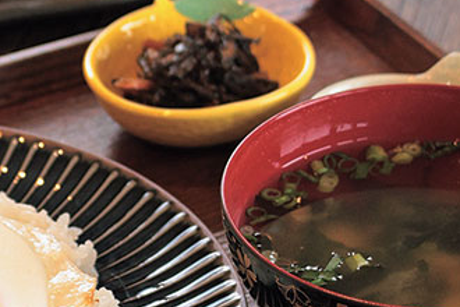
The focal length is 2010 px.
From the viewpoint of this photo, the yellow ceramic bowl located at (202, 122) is 28.2 in away.
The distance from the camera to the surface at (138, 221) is 26.4 in.
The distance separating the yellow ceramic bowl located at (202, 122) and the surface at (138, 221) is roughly 2.5 in.
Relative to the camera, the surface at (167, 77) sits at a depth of 28.8 in.
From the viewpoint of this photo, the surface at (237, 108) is 28.1 in away.
